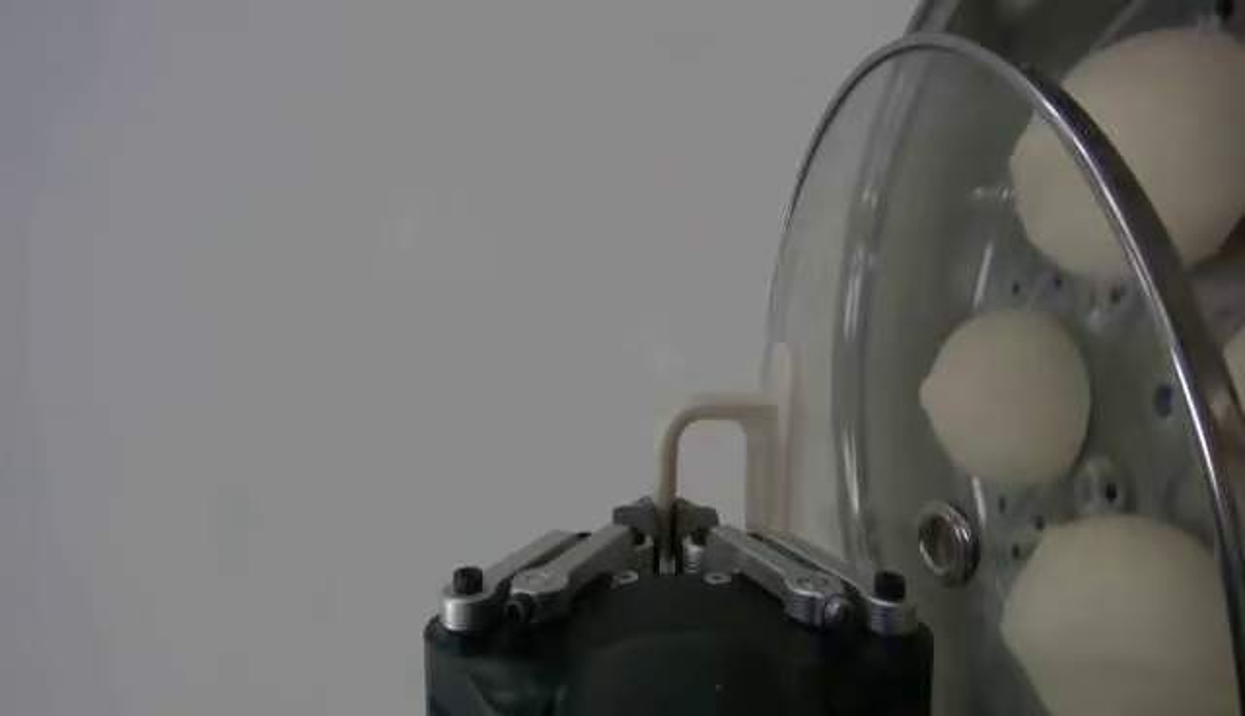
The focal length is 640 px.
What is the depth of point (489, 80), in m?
0.559
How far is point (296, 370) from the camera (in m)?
0.572
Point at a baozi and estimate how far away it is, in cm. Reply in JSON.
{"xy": [1004, 393], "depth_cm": 24.7}
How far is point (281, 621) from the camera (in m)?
0.591
